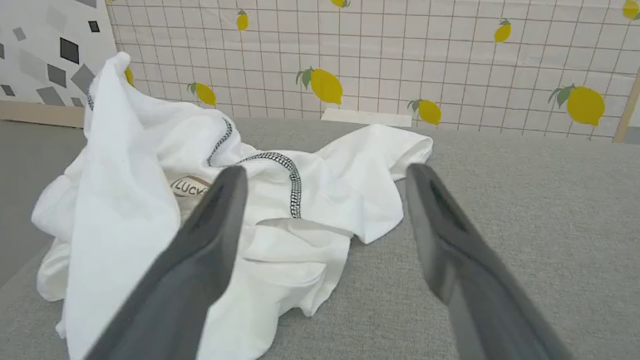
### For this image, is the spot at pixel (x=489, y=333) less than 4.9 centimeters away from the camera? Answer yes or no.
no

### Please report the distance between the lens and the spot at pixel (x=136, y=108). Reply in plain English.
That's 32.8 centimeters.

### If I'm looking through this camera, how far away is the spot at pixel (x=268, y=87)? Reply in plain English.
The depth is 104.3 centimeters.

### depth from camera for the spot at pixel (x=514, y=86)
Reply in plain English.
It's roughly 90.6 centimeters from the lens.

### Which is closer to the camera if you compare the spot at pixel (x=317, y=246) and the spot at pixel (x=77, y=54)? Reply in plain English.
Going with the spot at pixel (x=317, y=246).

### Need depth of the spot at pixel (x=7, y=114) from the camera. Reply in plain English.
Around 130.7 centimeters.

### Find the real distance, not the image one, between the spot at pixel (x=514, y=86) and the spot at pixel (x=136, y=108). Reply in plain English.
roughly 84.0 centimeters

